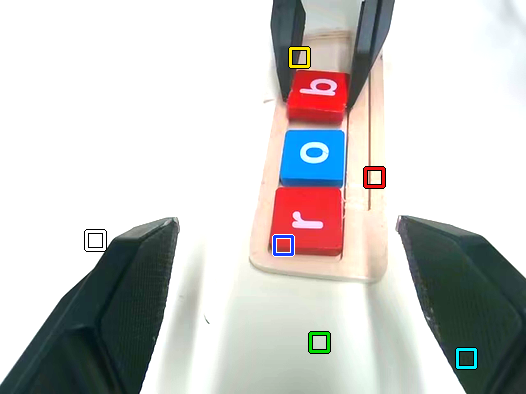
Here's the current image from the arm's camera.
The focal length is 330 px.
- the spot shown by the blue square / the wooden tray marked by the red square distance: 5.4 cm
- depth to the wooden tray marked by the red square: 15.1 cm
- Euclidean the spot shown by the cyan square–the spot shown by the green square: 6.4 cm
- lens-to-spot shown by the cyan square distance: 7.1 cm
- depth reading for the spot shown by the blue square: 13.9 cm
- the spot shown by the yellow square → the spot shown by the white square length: 16.2 cm
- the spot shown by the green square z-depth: 12.7 cm
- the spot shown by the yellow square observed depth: 20.6 cm
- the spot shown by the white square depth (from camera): 16.9 cm
